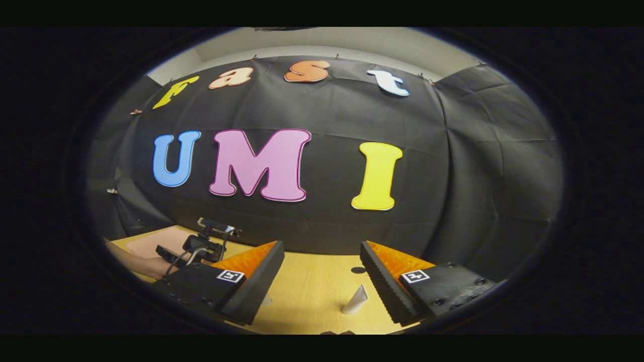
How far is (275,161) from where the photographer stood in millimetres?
463

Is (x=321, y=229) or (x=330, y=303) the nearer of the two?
(x=330, y=303)

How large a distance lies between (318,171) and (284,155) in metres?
0.125

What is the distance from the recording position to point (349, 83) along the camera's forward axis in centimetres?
42.4

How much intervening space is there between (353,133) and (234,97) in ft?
1.708

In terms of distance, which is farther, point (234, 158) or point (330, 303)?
point (234, 158)

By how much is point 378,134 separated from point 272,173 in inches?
15.20

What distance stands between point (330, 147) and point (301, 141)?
9.5cm

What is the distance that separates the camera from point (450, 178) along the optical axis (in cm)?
50.6

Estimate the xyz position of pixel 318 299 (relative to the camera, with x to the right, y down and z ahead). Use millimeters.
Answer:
(-12, 336, 318)

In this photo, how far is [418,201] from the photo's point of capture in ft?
1.705

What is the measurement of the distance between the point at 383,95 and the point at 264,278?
0.682 metres

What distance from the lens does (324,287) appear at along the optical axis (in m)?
0.371

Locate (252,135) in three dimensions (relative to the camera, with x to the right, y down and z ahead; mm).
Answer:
(-236, -222, 441)

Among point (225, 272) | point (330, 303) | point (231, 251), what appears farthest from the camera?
point (231, 251)

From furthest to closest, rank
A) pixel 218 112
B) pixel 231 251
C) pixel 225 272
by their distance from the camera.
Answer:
pixel 231 251, pixel 218 112, pixel 225 272

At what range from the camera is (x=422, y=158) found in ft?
1.595

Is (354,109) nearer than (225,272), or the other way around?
(225,272)

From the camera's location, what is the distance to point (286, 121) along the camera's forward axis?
44.0 centimetres

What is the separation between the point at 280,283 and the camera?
36.8 cm

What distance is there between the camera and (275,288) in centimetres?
34.0

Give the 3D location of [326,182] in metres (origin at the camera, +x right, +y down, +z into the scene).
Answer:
(0.012, -0.038, 0.488)

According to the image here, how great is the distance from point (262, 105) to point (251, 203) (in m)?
0.410
